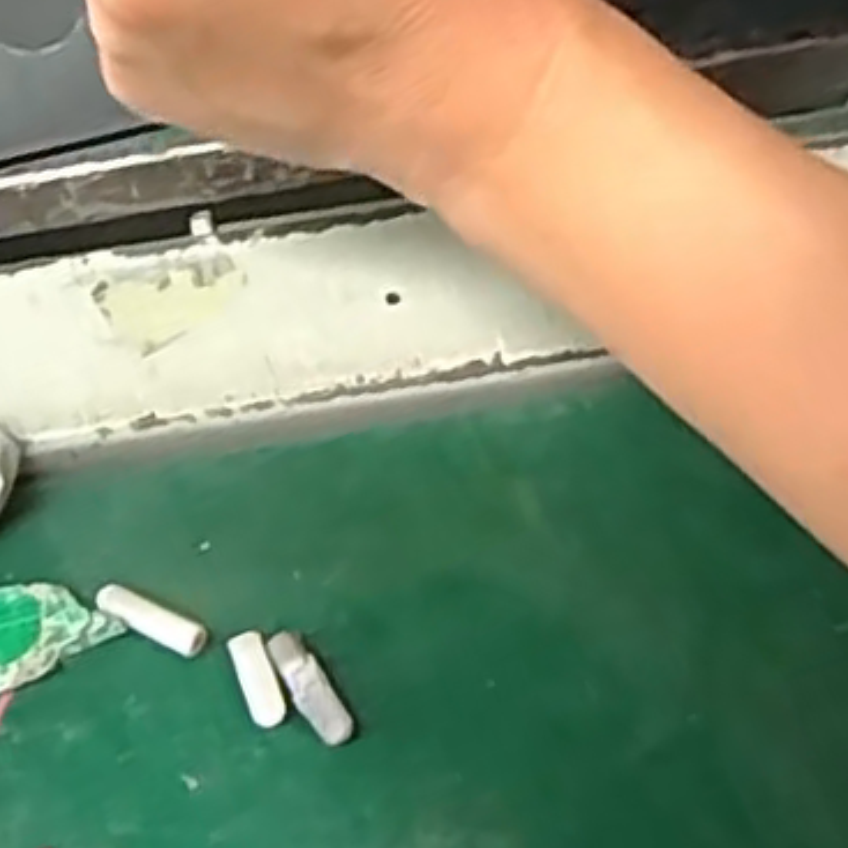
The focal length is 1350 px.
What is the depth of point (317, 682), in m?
0.234
